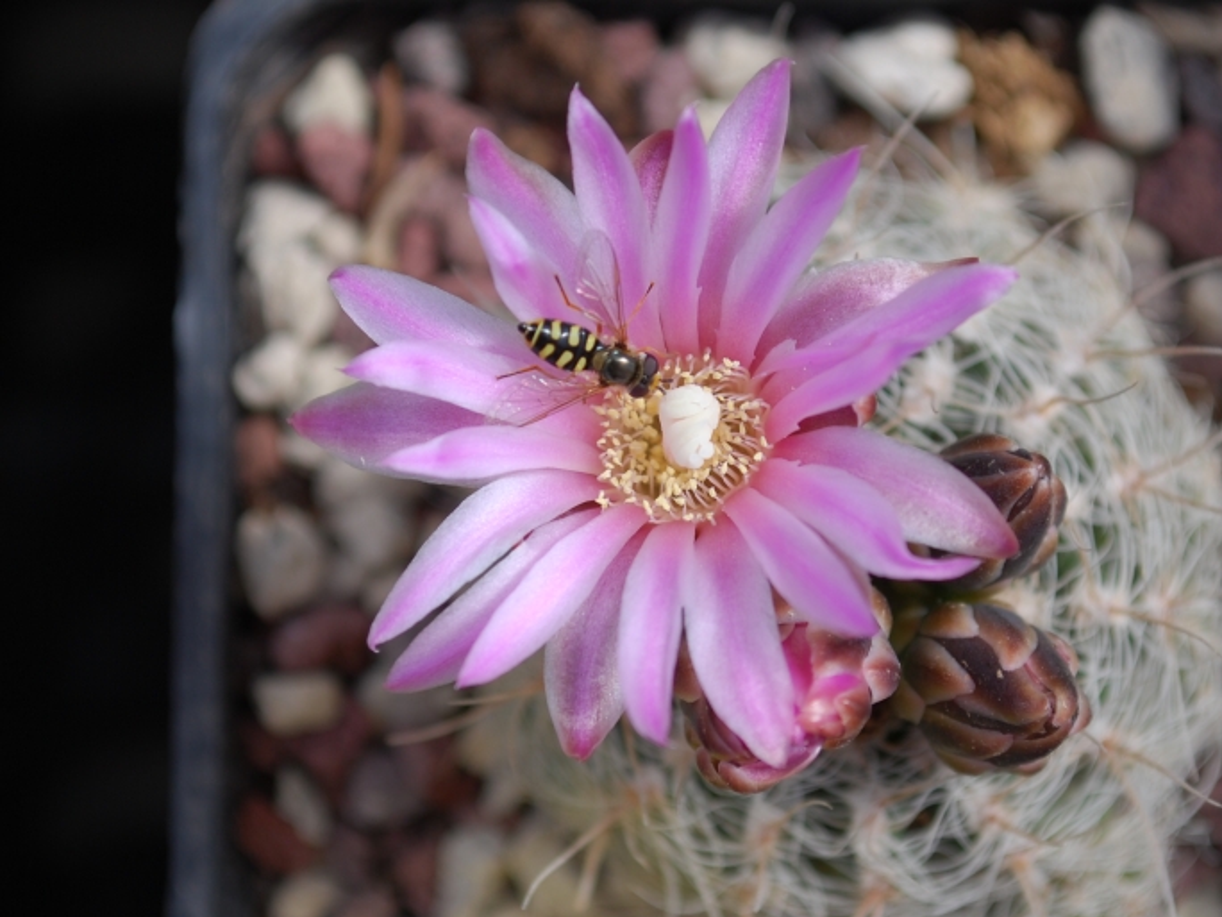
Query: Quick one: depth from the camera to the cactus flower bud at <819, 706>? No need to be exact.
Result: roughly 11 centimeters
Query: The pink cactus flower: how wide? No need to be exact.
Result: roughly 4 centimeters
